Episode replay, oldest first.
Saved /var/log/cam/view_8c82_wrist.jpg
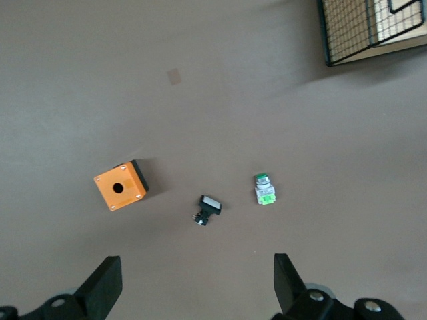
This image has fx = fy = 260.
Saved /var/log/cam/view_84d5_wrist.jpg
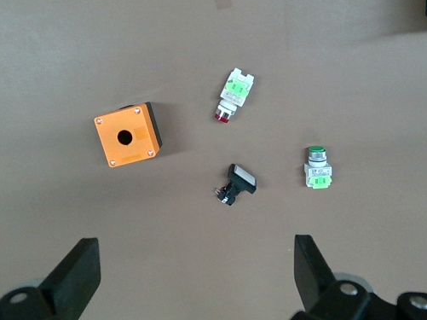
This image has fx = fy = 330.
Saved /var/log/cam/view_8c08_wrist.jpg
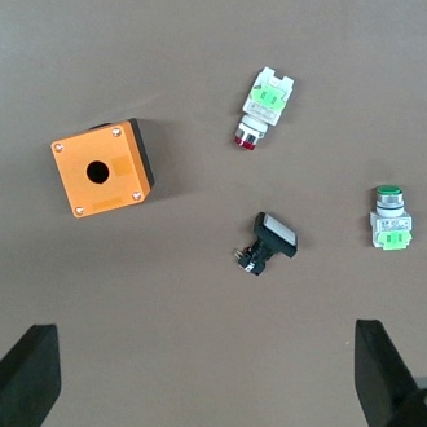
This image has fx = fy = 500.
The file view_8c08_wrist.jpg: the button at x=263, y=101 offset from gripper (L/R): Right 3.1 cm.
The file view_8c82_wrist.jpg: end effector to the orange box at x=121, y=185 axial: 35.5 cm.
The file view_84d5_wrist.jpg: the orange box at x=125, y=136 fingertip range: 34.4 cm.
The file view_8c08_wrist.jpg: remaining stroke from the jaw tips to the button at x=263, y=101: 34.7 cm.
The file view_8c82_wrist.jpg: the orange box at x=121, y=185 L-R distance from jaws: Left 18.1 cm.
